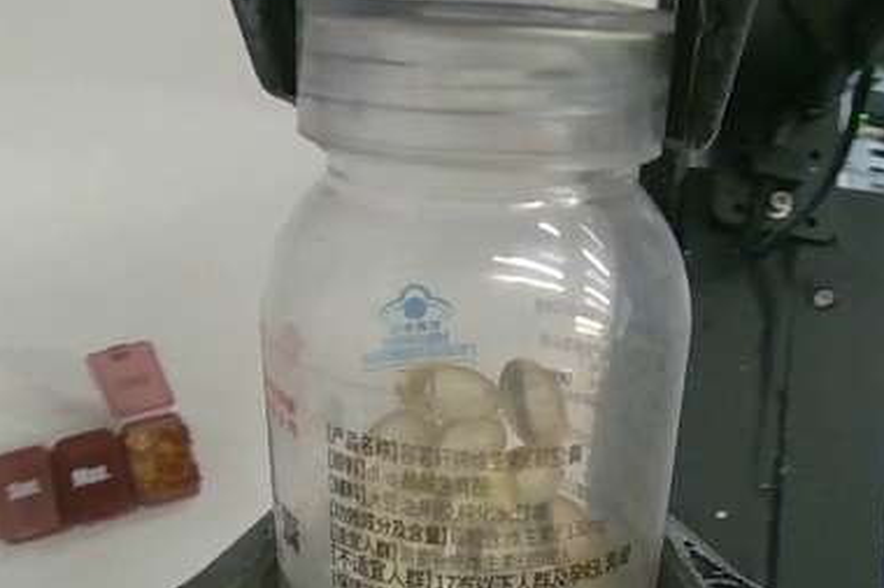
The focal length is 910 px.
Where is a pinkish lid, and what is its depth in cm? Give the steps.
Position in the image: (131, 375)
Endpoints: (101, 391), (162, 367)
Size in pixels = √((162 - 101)² + (391 - 367)²) = 66 px
Real size ≈ 2.7 cm
Depth = focal length × real size / size in pixels = 910 × 2.7 / 66 = 37.2 cm
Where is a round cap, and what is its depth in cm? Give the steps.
Position in the image: (424, 73)
Endpoints: (301, 66), (665, 89)
Size in pixels = √((665 - 301)² + (89 - 66)²) = 365 px
Real size ≈ 3.7 cm
Depth = focal length × real size / size in pixels = 910 × 3.7 / 365 = 9.2 cm
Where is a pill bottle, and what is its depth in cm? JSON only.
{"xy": [475, 305], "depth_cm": 9.0}
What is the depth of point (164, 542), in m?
0.41
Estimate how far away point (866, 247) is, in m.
0.49
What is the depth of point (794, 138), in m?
0.49
